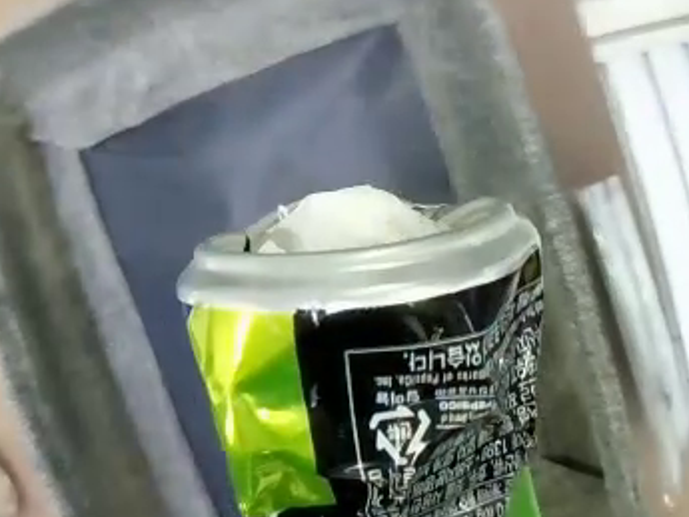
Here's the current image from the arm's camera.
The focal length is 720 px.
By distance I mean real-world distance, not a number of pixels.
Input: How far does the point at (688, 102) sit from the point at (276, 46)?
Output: 10.8 in.
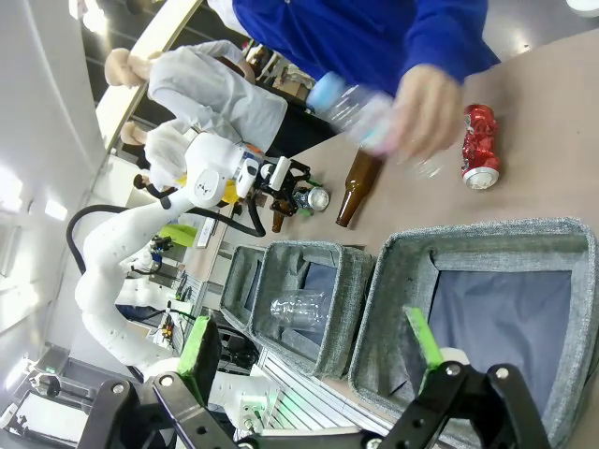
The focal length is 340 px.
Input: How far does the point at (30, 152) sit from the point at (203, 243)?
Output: 79.8 in.
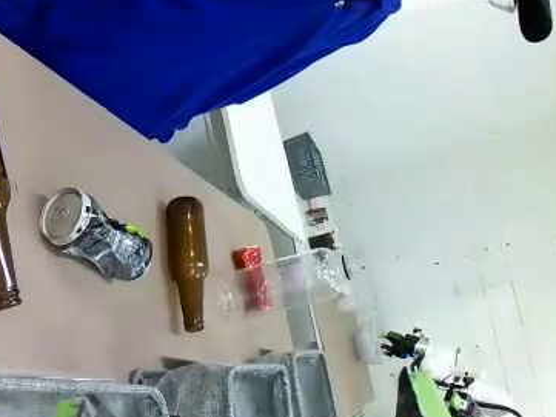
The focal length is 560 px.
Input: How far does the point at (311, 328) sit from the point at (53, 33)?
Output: 62.4 in.
